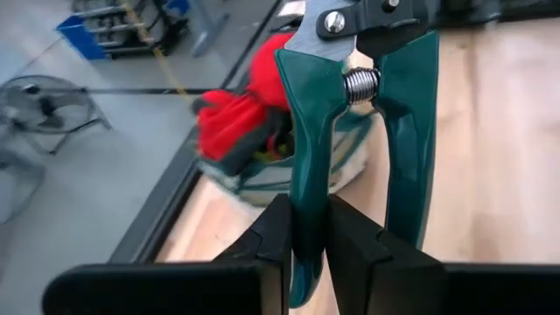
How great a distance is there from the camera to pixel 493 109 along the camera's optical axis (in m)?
0.387

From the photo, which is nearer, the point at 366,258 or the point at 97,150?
the point at 366,258

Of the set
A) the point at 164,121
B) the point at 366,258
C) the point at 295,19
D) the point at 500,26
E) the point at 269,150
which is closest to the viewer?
the point at 366,258

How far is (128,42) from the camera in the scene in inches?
110.26

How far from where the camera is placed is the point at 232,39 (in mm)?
2566

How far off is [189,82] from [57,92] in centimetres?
95.2

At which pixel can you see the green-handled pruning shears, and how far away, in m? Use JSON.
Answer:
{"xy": [350, 96], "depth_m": 0.091}

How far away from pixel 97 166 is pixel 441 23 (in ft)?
7.351

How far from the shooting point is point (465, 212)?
0.319 meters

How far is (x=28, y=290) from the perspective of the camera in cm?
152.8

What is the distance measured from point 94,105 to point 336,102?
2684mm

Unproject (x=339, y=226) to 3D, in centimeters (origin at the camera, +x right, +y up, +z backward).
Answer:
(1.6, -1.8, -7.8)

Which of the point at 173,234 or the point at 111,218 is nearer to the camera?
the point at 173,234

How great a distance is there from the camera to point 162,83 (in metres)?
2.458

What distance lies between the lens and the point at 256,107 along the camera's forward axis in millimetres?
253

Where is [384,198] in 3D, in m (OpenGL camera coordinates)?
(0.130, -0.048, -0.358)

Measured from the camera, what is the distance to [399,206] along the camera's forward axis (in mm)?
96

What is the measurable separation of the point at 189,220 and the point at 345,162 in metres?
0.264
